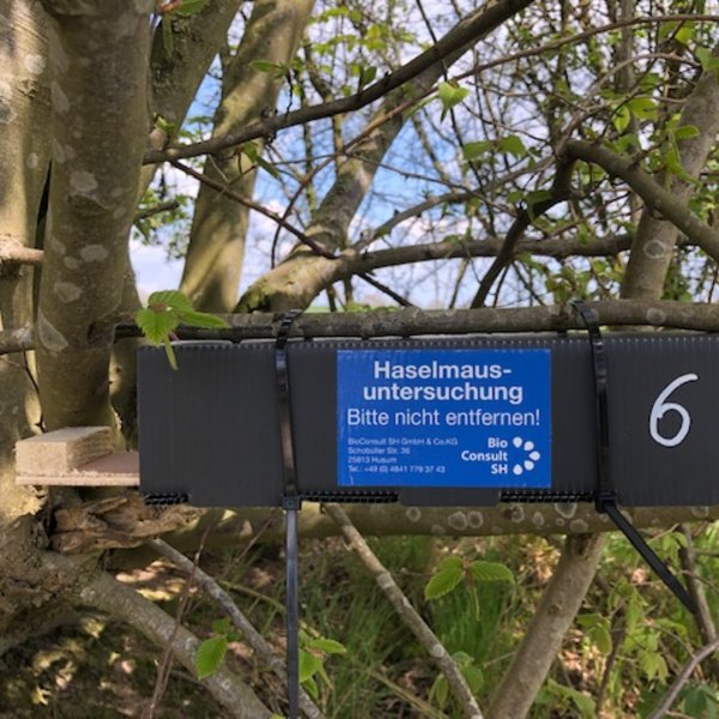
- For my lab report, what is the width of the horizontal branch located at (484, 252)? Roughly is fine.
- 0.01 m.
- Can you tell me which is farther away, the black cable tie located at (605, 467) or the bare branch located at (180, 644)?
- The bare branch.
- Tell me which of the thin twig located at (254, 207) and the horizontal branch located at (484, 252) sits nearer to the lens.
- The thin twig.
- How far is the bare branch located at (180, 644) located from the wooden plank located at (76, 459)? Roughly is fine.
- 0.13 m.
